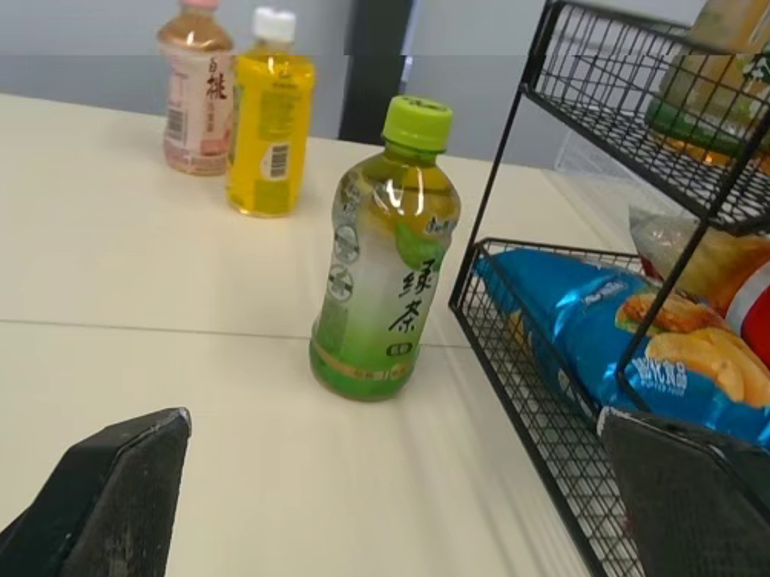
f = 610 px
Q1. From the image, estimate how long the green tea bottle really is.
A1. Roughly 6.0 inches at its longest.

